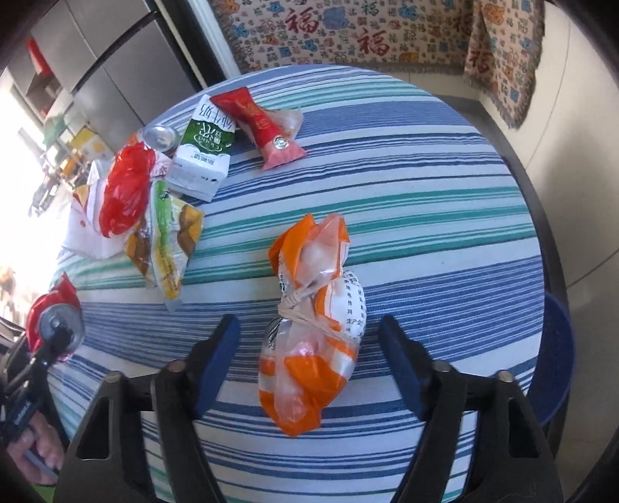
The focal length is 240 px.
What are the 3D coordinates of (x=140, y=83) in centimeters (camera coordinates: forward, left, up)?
(69.8, 74.3, 83.2)

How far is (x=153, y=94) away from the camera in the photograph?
77.2 cm

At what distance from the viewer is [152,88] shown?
741 millimetres

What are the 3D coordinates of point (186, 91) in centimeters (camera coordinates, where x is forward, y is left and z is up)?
(79.0, 51.0, 76.5)

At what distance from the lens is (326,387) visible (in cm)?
9.0

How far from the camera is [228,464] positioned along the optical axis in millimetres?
118

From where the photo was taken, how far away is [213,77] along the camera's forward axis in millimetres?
730

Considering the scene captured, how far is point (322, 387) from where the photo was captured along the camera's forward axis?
9.0 centimetres

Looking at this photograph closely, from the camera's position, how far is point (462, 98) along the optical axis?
2.287 ft

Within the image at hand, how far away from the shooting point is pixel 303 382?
0.090 m

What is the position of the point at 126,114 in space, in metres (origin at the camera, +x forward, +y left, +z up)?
(0.845, 0.918, 0.781)

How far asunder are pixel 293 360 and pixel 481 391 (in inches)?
2.95

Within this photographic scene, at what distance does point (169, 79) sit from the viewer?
717 millimetres
